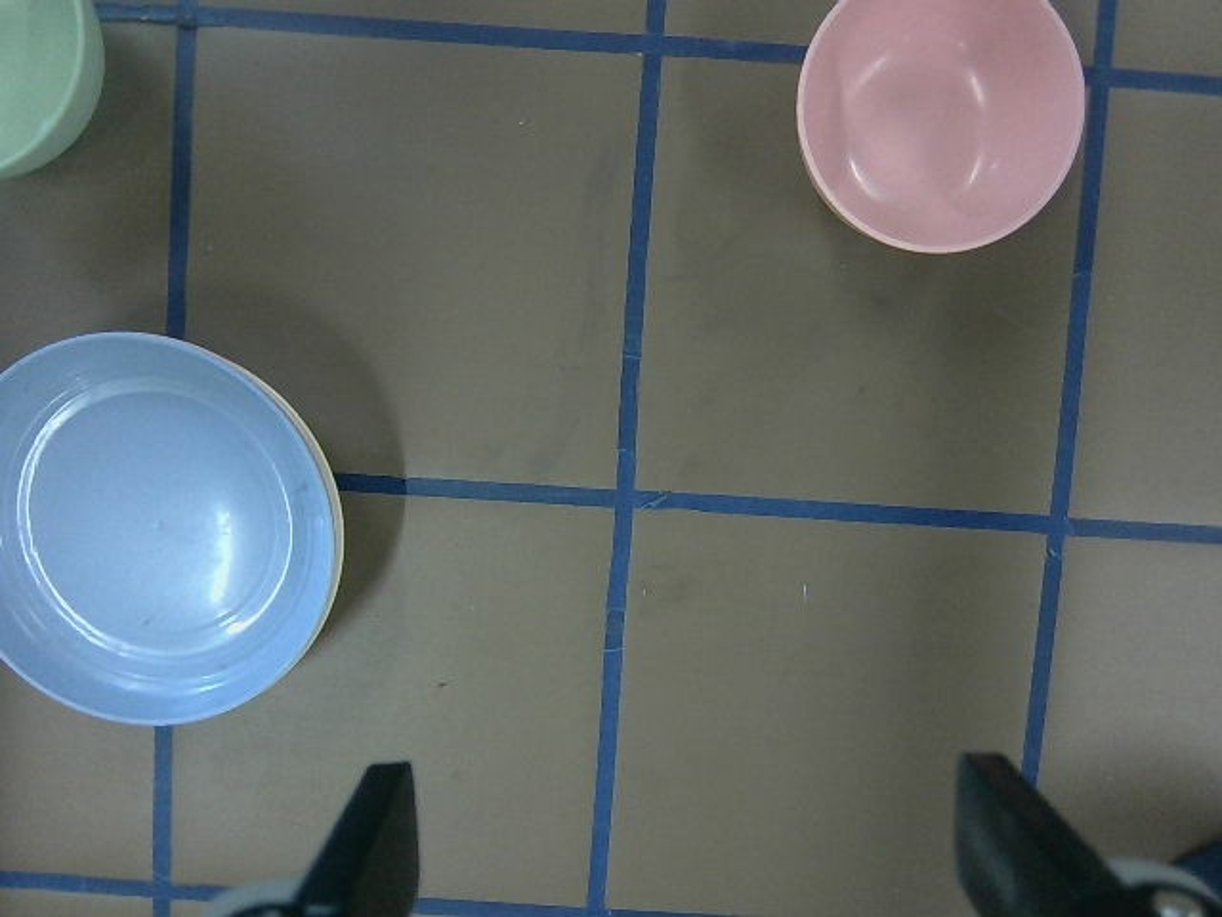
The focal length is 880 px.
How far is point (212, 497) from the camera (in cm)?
47.8
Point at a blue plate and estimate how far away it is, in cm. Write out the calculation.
Position in the image: (172, 526)
Edge pixels: (170, 339), (170, 723)
Size in the image = 723 - 339 = 384 px
Actual size ≈ 20.2 cm
Distance = focal length × actual size / size in the image = 880 × 20.2 / 384 = 46.3 cm
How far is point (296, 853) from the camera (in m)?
0.500
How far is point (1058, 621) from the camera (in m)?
0.494
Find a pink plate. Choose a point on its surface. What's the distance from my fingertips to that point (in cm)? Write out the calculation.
Where the fingertips would meet: pixel (682, 784), depth ≈ 16.0 cm
Pink plate: pixel (940, 106), depth ≈ 46.2 cm
Forward = object depth - fingertip depth = 46.2 - 16.0 = 30.2 cm
Right of the fingertips ≈ 15.6 cm
Down from the fingertips ≈ -24.2 cm
Distance = √(forward² + right² + down²) = √(30.2² + 15.6² + (-24.2)²) = 41.7 cm
